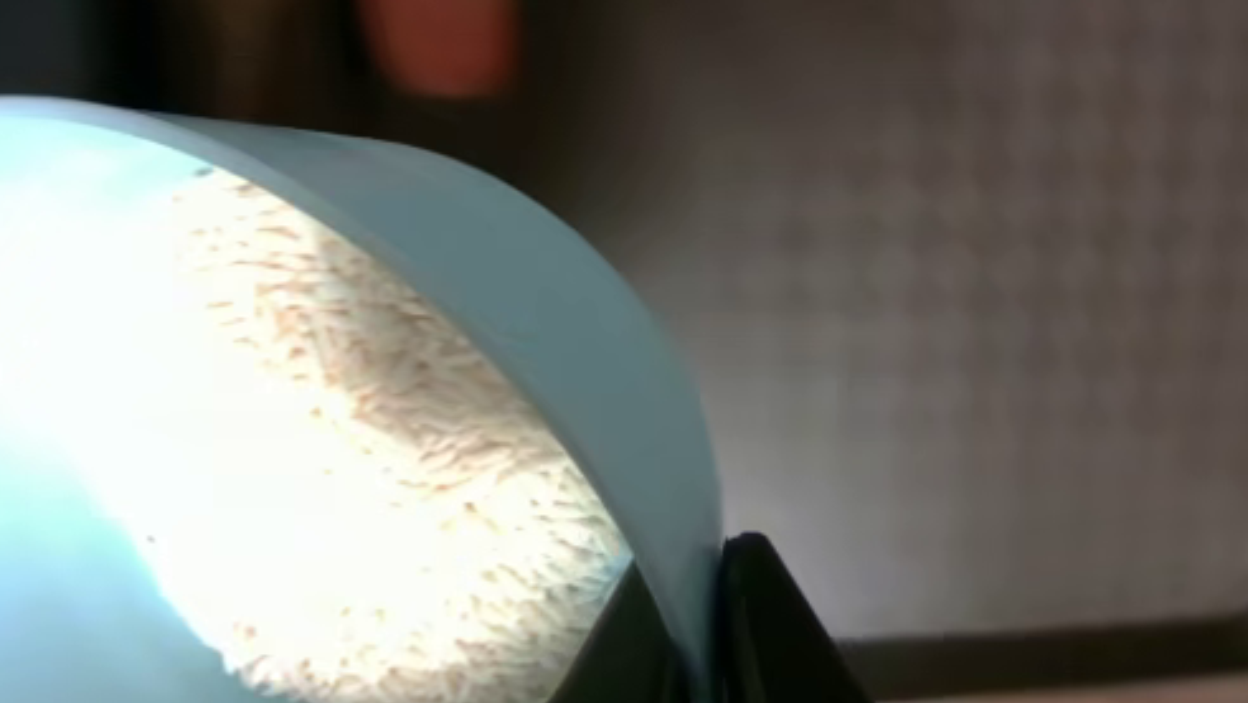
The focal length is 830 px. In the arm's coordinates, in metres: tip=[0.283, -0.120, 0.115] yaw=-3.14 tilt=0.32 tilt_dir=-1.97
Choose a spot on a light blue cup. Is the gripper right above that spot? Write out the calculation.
Light blue cup: at (44, 648)
Spot straight below the gripper: (641, 337)
Error right in the picture ≈ -0.097 m
Error up in the picture ≈ -0.030 m
Picture right, in the arm's axes = (cos(yaw), sin(yaw)) = (cos(-3.14), sin(-3.14)) = (-1.000, -0.002)
Picture up, in the arm's axes = (-sin(yaw), cos(yaw)) = (0.002, -1.000)
Move = error right × picture right + error up × picture up = -0.097 × (-1.000, -0.002) + (-0.030) × (0.002, -1.000) = (0.097, 0.030) m
Goal = tip + move = (0.283, -0.120) + (0.097, 0.030) = (0.380, -0.090) m
Distance to move = √(0.097² + 0.030²) = 0.102 m
Lined up (within 0.02 m)? 0.102 ≥ 0.02, so no
